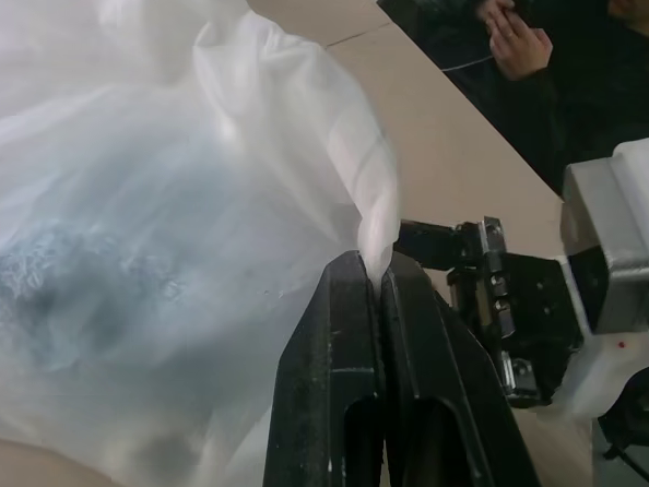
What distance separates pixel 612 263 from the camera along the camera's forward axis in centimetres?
10.3

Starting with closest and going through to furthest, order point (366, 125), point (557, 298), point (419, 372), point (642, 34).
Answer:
point (419, 372) → point (366, 125) → point (557, 298) → point (642, 34)

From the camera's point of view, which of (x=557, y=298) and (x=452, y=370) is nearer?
(x=452, y=370)

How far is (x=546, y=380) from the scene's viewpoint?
14.2cm

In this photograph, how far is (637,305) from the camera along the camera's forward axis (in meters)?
0.110

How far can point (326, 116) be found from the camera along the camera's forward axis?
3.74 inches

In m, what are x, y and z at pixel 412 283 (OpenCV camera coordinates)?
(0.015, 0.007, 0.075)

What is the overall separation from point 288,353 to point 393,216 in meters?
0.035

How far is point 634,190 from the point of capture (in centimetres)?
10.8

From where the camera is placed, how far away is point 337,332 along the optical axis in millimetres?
66

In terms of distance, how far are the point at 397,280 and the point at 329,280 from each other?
0.039 feet

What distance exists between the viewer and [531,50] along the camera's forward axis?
819 millimetres

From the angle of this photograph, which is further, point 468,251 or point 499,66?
point 499,66

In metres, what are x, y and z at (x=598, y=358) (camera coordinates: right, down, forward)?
(0.084, 0.036, 0.131)

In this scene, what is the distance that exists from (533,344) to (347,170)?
0.088m

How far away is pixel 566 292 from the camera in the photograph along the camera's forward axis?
0.141 meters

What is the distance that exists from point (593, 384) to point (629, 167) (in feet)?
0.232

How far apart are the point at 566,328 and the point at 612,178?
49 mm

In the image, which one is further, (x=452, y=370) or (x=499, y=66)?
(x=499, y=66)

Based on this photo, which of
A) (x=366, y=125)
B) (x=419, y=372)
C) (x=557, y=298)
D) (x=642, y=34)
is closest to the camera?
(x=419, y=372)

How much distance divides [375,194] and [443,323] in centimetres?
3.1

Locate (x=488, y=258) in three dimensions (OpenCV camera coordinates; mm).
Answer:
(58, 5, 152)

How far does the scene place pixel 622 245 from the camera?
4.09 inches
